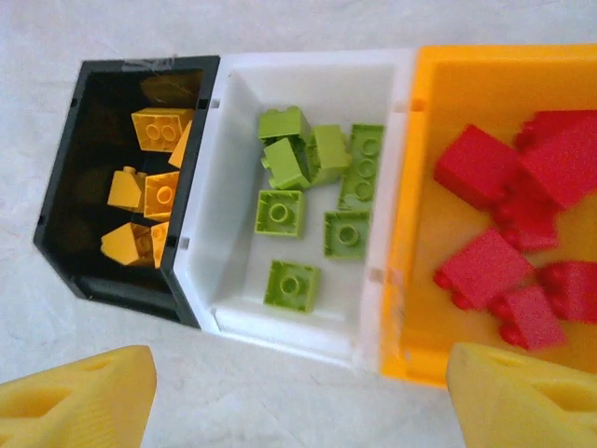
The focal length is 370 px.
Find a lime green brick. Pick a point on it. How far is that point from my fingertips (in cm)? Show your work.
Where the fingertips would meet: pixel (299, 363), depth ≈ 9.3 cm
Lime green brick: pixel (281, 209), depth ≈ 26.6 cm
Ahead = object depth − fingertip depth = 26.6 − 9.3 = 17.3 cm
Right of the fingertips ≈ -1.1 cm
Down from the fingertips ≈ -4.6 cm
Distance = √(ahead² + right² + down²) = √(17.3² + (-1.1)² + (-4.6)²) = 17.9 cm
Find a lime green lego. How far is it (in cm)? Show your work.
Position in the image: (293, 284)
Opposite edges: (267, 281), (316, 291)
Span in pixels = √((316 − 267)² + (291 − 281)²) = 50 px
True span ≈ 3.4 cm
Depth = focal length × true span / span in pixels = 370 × 3.4 / 50 = 25.2 cm
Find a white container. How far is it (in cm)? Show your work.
Position in the image: (342, 88)
Opposite edges: (272, 346), (308, 54)
Span in pixels = √((308 − 272)² + (346 − 54)²) = 294 px
True span ≈ 18.1 cm
Depth = focal length × true span / span in pixels = 370 × 18.1 / 294 = 22.8 cm
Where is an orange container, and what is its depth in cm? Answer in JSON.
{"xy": [492, 88], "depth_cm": 19.5}
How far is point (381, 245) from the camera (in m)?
0.182
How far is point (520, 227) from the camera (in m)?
0.204
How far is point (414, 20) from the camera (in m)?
0.282
